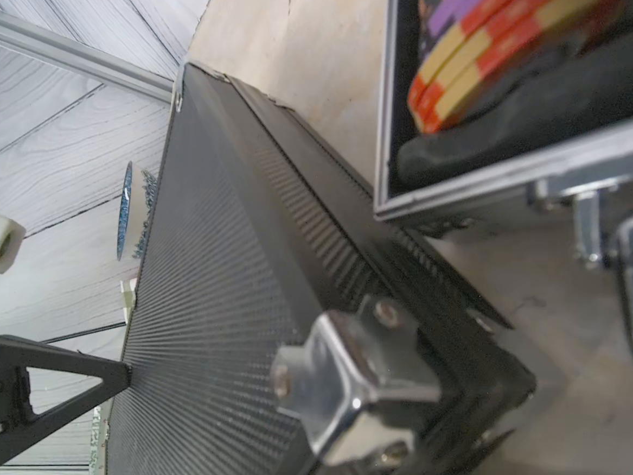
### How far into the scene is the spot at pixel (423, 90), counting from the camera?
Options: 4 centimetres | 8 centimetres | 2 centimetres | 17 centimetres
8 centimetres

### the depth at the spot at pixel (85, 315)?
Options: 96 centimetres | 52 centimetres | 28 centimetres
52 centimetres

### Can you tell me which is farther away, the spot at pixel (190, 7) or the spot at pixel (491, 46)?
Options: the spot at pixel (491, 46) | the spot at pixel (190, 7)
the spot at pixel (190, 7)

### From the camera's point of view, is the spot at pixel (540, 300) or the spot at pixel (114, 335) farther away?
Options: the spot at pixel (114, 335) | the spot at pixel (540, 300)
the spot at pixel (114, 335)

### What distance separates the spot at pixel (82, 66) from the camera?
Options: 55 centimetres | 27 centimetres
55 centimetres

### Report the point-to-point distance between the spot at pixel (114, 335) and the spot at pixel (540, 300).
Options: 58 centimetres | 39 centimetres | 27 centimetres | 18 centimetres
58 centimetres

